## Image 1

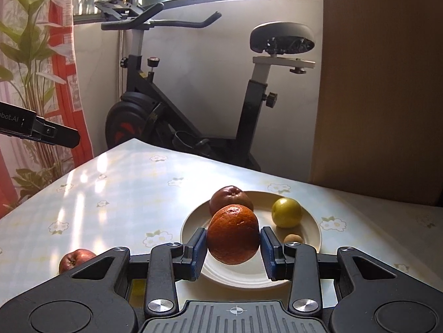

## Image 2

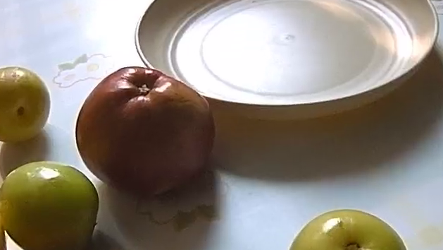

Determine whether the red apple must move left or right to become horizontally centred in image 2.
right
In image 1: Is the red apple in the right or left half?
left
